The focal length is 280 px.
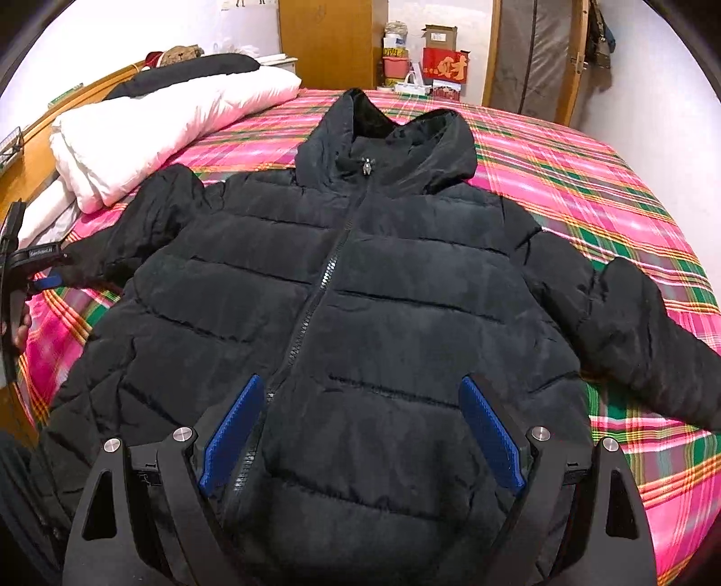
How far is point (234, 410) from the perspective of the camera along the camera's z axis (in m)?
0.085

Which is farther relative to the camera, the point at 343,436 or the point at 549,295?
the point at 549,295

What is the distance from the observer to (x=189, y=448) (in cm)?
6.4

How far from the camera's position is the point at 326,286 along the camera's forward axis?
23.5cm

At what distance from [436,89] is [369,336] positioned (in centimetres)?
255.9

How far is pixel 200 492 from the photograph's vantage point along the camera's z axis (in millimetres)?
50

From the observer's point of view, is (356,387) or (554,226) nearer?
(356,387)

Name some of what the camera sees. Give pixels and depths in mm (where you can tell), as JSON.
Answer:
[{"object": "folded white duvet", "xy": [158, 122], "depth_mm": 466}, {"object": "pink plaid bed sheet", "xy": [586, 180]}, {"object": "black hooded puffer jacket", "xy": [352, 289], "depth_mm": 232}]

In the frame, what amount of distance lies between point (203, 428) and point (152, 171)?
0.752m

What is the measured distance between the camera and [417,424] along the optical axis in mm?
156

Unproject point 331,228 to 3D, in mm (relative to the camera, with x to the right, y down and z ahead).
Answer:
(-27, -77, 279)

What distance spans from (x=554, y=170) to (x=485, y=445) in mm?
660

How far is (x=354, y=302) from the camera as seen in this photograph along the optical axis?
22.3cm

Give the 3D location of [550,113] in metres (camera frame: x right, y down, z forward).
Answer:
(1.996, -1.959, 1.827)

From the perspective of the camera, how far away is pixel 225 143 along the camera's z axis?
1.901ft

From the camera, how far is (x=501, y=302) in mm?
214

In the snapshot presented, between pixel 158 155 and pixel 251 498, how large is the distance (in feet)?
2.504
